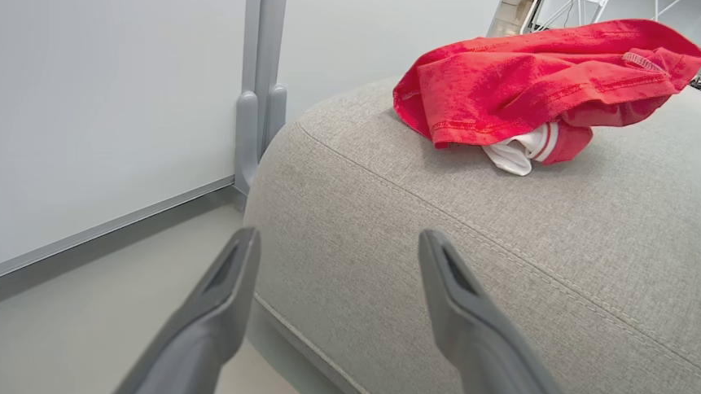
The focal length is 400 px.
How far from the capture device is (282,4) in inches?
25.06

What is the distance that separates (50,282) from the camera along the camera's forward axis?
535 millimetres

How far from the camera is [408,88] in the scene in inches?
15.18

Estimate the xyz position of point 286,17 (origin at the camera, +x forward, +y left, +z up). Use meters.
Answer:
(0.659, 0.104, 0.294)

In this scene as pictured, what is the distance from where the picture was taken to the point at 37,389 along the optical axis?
1.370ft

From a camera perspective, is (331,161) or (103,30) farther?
(103,30)

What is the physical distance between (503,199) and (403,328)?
13.5 cm

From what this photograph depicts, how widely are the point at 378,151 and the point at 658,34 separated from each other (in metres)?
0.257

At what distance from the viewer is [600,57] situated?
1.139 feet

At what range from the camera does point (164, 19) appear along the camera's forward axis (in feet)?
1.623

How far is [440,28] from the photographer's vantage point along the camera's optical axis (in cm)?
110.7

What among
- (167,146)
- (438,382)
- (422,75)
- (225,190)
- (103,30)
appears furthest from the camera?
(225,190)

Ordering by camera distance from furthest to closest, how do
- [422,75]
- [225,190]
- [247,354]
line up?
[225,190] > [247,354] > [422,75]

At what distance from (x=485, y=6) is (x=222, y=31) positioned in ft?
3.211

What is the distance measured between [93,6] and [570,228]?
51.7 centimetres

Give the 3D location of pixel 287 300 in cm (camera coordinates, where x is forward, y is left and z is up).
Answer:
(42.7, 6.8, -11.4)

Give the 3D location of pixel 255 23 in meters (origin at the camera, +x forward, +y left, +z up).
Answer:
(0.614, 0.146, 0.267)

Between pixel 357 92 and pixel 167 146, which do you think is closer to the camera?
pixel 357 92

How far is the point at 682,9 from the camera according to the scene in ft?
9.664

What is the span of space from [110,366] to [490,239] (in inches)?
18.55

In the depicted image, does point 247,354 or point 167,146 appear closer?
point 247,354

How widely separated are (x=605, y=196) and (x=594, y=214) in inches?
1.22

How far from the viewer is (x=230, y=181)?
735 mm
